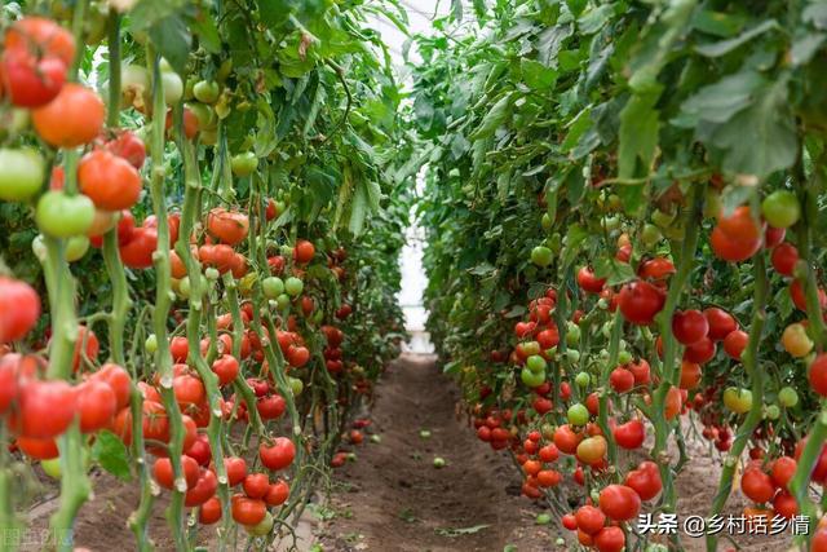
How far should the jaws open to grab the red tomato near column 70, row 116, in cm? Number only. 7.5
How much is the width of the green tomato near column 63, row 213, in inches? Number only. 2.4
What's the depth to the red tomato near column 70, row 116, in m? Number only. 1.326
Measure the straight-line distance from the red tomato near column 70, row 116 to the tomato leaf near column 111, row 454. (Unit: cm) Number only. 41.9
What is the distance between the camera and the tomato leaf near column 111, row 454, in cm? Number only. 151.4
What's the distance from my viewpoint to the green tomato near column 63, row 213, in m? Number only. 1.340
